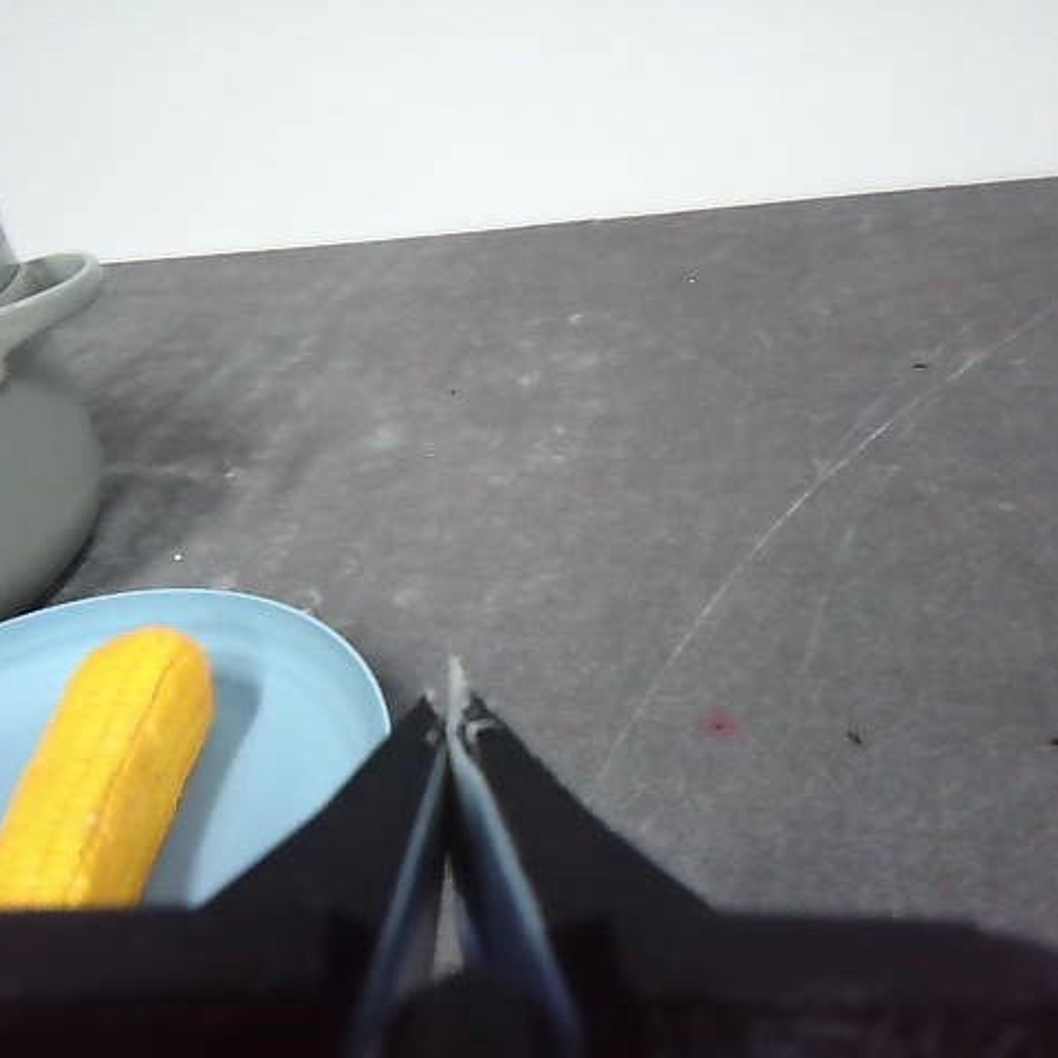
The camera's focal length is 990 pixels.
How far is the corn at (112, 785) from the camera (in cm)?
26.8
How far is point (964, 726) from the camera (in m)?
0.28
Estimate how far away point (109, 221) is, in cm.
81.3
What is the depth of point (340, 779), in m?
0.29
